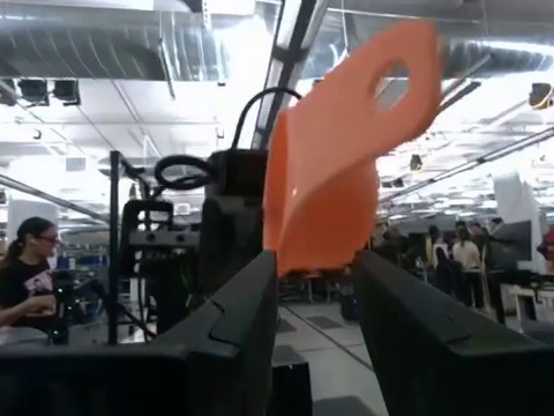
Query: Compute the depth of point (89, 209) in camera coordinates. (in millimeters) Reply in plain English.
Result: Looking through the camera, point (89, 209) is about 4691 mm away.
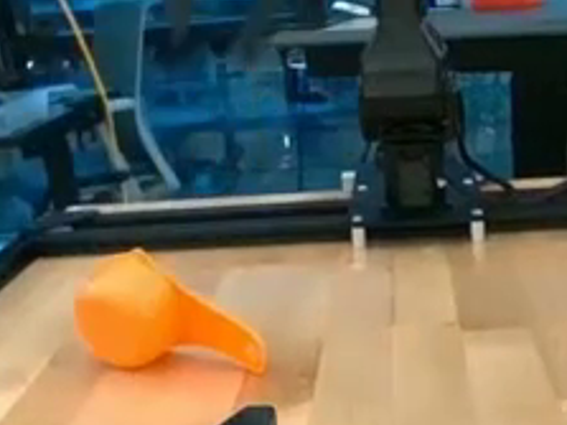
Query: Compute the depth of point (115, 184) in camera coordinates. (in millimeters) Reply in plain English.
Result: Looking through the camera, point (115, 184) is about 2723 mm away.
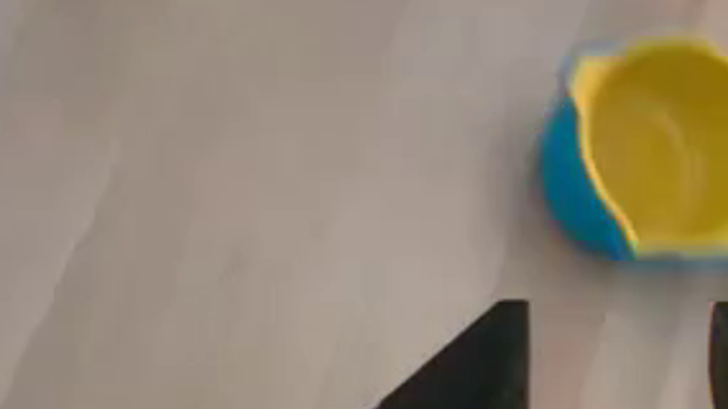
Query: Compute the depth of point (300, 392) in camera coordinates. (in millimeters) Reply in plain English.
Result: Looking through the camera, point (300, 392) is about 297 mm away.
